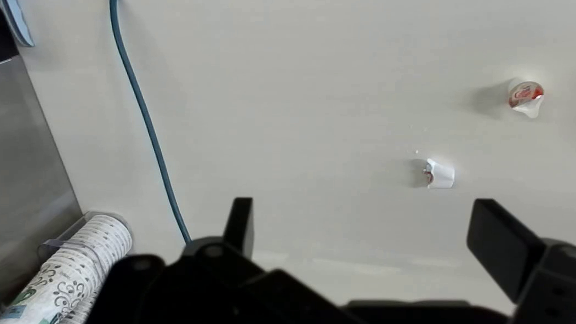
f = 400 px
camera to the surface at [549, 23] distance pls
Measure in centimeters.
~43.8 centimeters
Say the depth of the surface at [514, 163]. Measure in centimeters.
~52.1 centimeters
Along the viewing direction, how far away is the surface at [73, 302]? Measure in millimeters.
~635 millimeters
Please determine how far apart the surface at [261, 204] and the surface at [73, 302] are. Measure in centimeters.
~33.9 centimeters
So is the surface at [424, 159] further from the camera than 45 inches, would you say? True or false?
False
